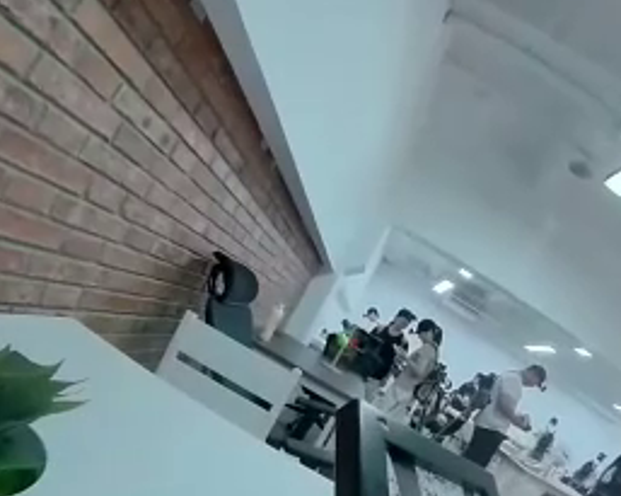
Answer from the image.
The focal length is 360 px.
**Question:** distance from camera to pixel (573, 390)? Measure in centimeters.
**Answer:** Approx. 330.7 cm.

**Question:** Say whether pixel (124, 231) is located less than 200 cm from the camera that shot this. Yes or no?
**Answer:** Yes.

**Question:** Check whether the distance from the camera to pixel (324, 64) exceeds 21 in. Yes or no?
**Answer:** Yes.

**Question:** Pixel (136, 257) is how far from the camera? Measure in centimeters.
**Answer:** Approx. 97.7 cm.

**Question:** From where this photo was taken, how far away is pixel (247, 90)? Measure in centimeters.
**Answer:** Approx. 99.9 cm.

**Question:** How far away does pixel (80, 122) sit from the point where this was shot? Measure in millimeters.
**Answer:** Approx. 657 mm.

